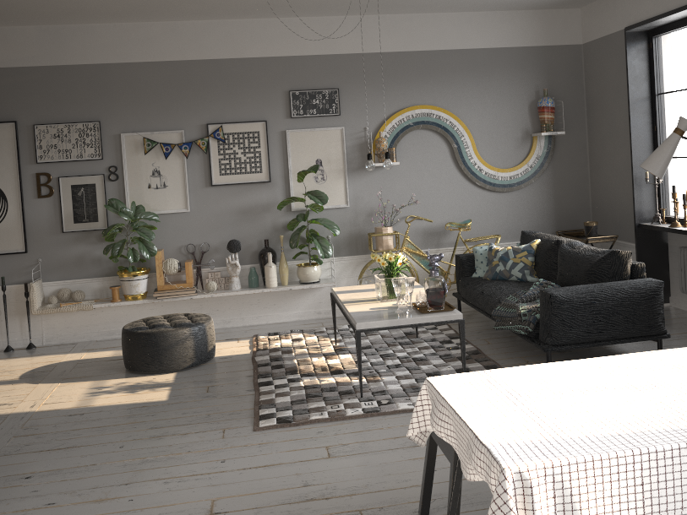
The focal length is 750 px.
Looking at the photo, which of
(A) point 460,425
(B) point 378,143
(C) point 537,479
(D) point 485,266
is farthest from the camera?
(B) point 378,143

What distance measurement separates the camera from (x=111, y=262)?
287 inches

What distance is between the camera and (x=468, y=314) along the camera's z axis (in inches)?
285

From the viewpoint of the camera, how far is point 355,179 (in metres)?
7.48

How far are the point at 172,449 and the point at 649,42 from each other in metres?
5.40

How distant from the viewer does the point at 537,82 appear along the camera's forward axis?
7597 mm

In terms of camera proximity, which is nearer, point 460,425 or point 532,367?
point 460,425

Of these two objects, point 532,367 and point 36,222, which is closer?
point 532,367

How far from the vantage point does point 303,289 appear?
7545mm

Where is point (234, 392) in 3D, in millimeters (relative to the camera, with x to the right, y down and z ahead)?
(-754, 928, 5345)

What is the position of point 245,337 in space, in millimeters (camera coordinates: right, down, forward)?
(-894, 723, 6988)

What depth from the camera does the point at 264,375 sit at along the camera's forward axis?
5.63 metres

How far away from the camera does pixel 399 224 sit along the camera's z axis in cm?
759

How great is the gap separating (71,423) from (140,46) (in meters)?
3.72

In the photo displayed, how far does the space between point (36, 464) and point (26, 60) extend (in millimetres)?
4184

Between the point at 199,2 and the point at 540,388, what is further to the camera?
the point at 199,2

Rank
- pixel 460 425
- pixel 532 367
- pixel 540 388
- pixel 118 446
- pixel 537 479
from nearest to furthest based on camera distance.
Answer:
pixel 537 479, pixel 460 425, pixel 540 388, pixel 532 367, pixel 118 446

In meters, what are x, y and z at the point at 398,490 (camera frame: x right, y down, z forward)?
(0.26, 1.09, 3.61)

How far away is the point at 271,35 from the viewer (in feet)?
23.6

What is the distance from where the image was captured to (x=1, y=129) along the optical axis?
6981 mm

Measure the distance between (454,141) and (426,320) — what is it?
3.10 metres

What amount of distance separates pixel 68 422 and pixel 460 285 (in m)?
3.52

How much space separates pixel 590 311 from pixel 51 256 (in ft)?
16.2
